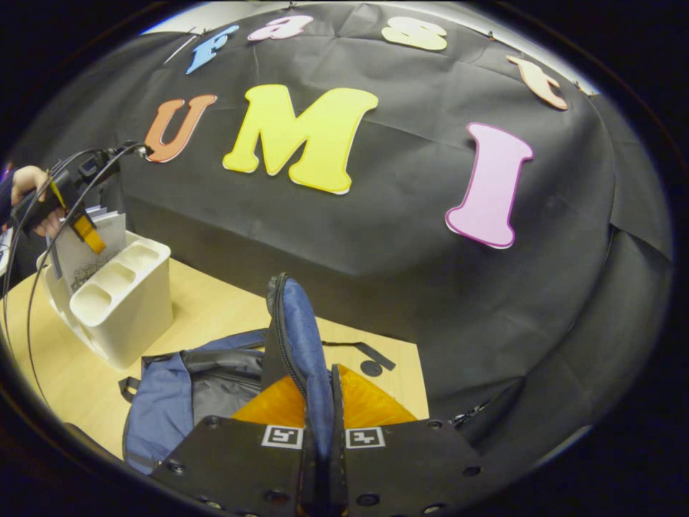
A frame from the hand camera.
Comparing how far the surface at [457, 334] and the surface at [155, 362] are from the camera, the farther is the surface at [457, 334].
The surface at [439, 247] appears at a camera distance of 46.4 cm.
Seen from the camera, the surface at [230, 396] lies at a depth of 29.3 cm.
Straight-line distance, the surface at [227, 372] to the surface at [357, 339]: 35.7 cm.
The surface at [400, 240] is at a depth of 48.3 cm.
Between the surface at [357, 339] and the surface at [227, 372], the one lying at greater depth is the surface at [357, 339].
